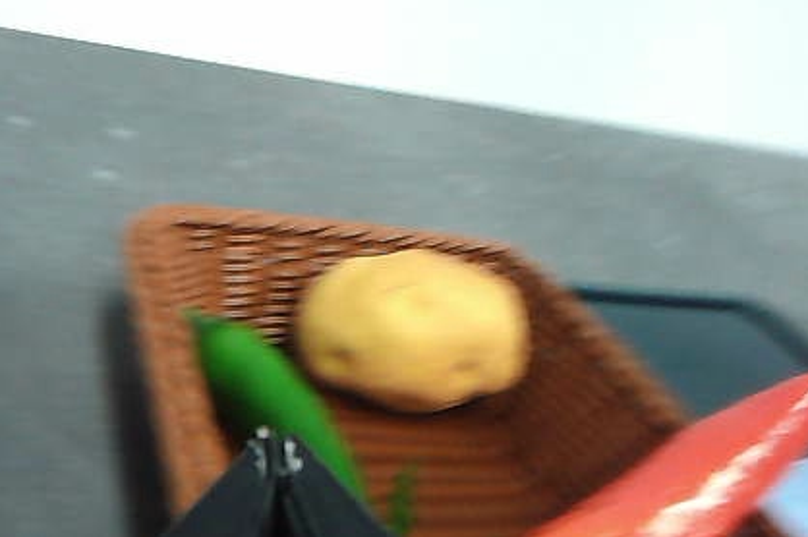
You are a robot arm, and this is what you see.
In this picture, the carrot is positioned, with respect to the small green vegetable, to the right.
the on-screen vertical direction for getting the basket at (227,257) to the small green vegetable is down
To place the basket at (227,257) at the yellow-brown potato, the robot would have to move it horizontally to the right in the image.
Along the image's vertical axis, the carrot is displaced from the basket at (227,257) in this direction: down.
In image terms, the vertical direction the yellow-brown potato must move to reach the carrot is down.
